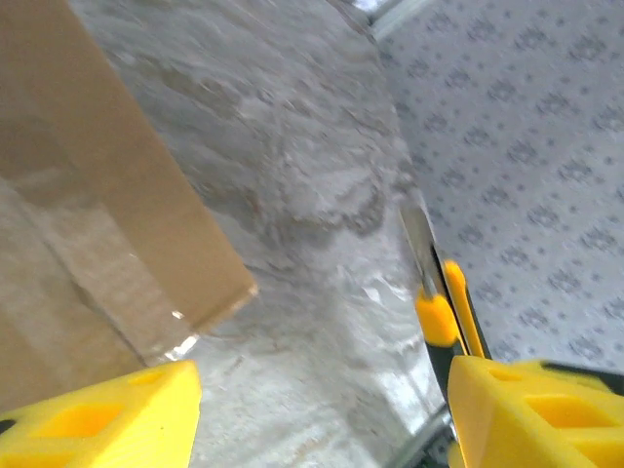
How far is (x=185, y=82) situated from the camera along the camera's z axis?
40.6 centimetres

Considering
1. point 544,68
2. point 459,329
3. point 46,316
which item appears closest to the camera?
point 46,316

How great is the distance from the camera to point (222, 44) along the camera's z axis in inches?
17.97

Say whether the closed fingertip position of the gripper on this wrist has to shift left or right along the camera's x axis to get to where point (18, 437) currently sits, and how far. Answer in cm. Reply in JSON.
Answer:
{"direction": "left", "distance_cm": 4.8}

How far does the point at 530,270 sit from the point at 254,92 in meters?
0.555

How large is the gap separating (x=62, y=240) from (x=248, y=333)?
258 millimetres

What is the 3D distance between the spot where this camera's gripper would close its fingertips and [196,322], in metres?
0.101

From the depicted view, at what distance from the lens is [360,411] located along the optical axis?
0.467m

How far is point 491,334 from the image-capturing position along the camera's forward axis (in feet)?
2.415

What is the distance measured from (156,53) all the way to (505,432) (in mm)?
439

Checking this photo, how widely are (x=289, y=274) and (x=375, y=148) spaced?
30.2cm

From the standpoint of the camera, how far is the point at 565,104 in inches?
23.94

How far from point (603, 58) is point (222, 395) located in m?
0.695

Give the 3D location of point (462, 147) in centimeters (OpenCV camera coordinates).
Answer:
(27.9, -16.6, 72.9)

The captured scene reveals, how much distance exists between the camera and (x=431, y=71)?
0.748 meters

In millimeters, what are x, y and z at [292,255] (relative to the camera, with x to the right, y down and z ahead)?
(-29, 25, 451)

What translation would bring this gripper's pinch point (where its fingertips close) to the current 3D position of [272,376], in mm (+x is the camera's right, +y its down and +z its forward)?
(-47, 111, 300)

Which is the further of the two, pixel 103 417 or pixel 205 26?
pixel 205 26

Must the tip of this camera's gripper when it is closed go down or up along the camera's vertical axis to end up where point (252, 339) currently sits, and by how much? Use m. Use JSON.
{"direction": "down", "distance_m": 0.071}

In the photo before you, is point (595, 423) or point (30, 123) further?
point (30, 123)

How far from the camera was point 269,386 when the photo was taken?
0.387 meters

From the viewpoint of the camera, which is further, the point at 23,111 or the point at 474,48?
the point at 474,48

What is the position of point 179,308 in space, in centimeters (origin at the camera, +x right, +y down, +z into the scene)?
(-6.2, 3.3, 17.2)

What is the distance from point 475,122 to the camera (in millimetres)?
706

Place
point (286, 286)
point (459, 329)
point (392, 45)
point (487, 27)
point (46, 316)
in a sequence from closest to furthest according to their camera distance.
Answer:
point (46, 316), point (459, 329), point (286, 286), point (487, 27), point (392, 45)

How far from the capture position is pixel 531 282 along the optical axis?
677mm
